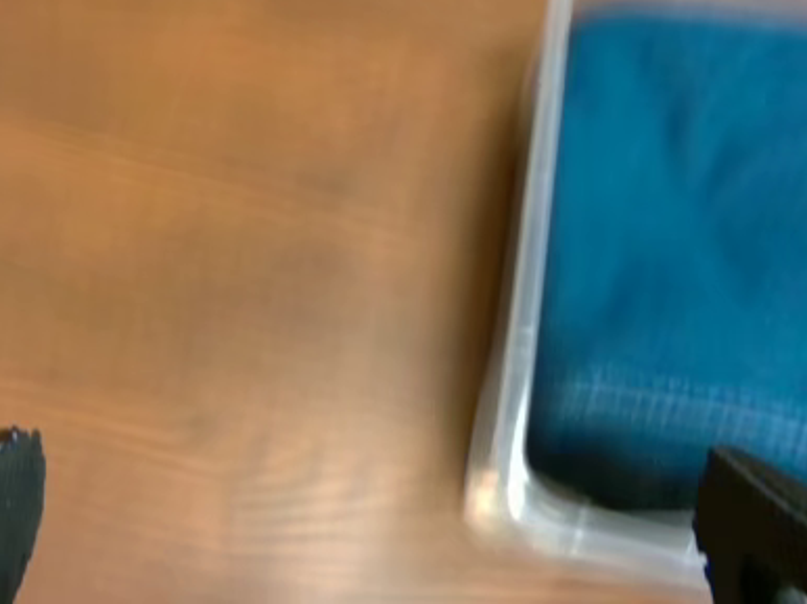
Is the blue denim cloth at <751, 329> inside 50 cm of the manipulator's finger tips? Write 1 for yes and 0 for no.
1
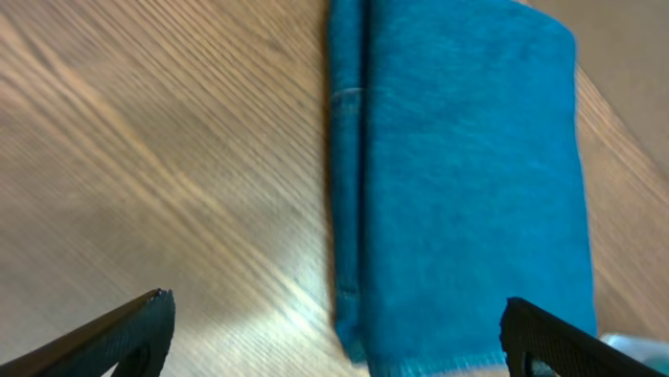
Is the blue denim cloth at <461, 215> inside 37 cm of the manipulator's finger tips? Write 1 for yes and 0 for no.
1
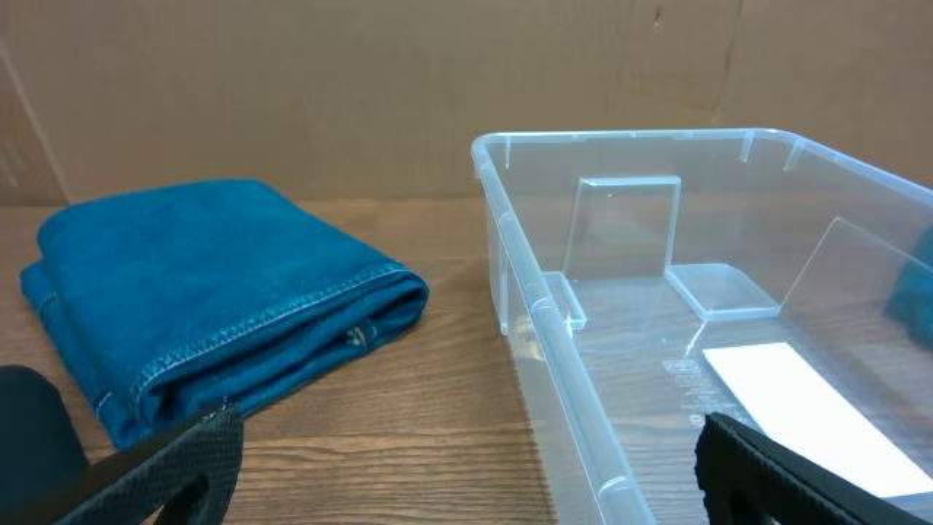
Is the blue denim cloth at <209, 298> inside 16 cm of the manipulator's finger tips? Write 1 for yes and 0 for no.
0
